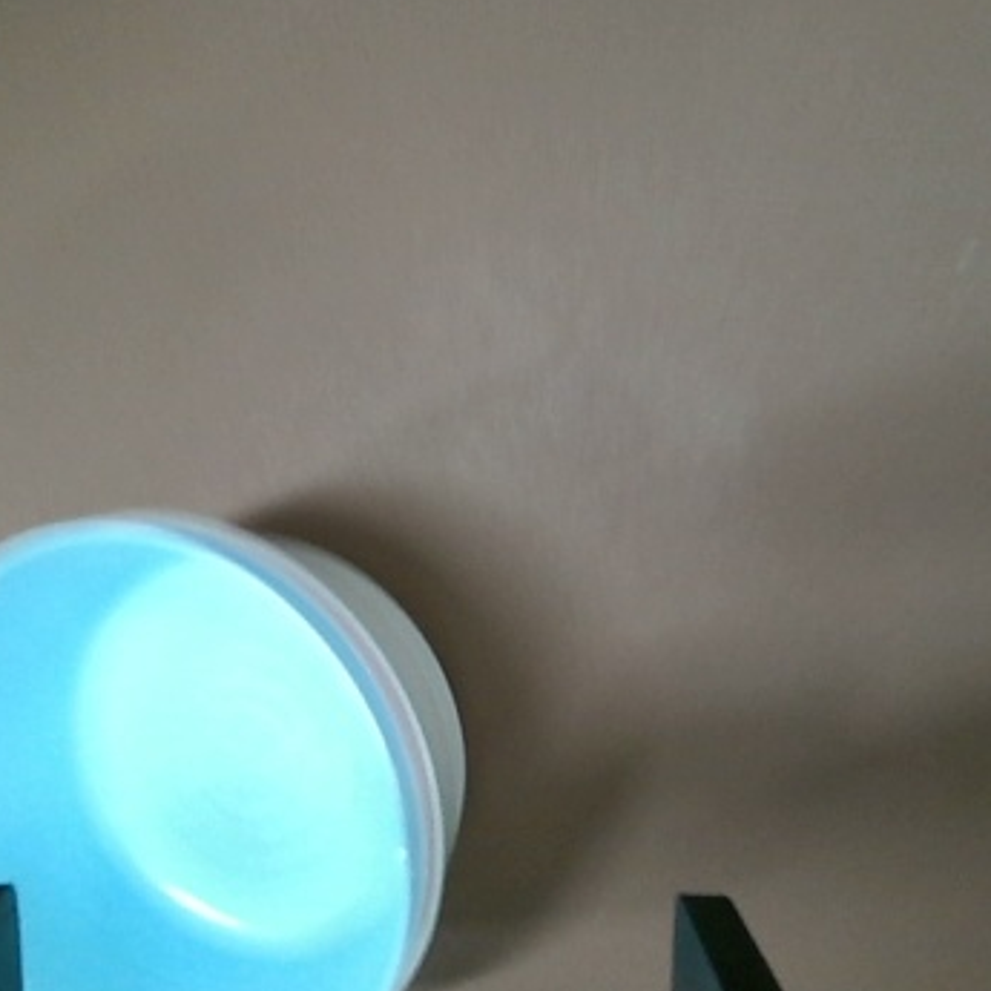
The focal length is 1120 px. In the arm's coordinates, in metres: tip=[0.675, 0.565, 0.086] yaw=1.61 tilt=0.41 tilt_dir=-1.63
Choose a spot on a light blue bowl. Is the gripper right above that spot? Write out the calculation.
Light blue bowl: at (176, 728)
Spot straight below the gripper: (538, 749)
Error right in the picture ≈ -0.082 m
Error up in the picture ≈ 0.002 m
Picture right, in the arm's axes = (cos(yaw), sin(yaw)) = (cos(1.61), sin(1.61)) = (-0.039, 0.999)
Picture up, in the arm's axes = (-sin(yaw), cos(yaw)) = (-0.999, -0.039)
Move = error right × picture right + error up × picture up = -0.082 × (-0.039, 0.999) + 0.002 × (-0.999, -0.039) = (0.001, -0.082) m
Target = tip + move = (0.675, 0.565) + (0.001, -0.082) = (0.676, 0.483) m
Distance to move = √(0.001² + (-0.082)²) = 0.082 m
Lined up (within 0.02 m)? 0.082 ≥ 0.02, so no
